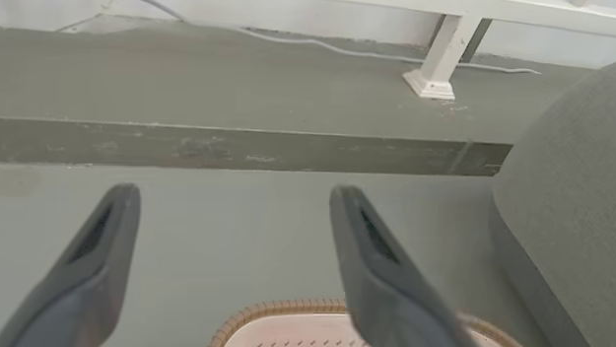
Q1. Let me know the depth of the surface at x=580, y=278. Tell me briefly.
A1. It's about 533 mm away.

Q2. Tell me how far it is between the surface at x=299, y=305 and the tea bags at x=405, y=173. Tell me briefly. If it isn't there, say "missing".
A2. missing

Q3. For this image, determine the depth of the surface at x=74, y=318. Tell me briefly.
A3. It's 70 mm away.

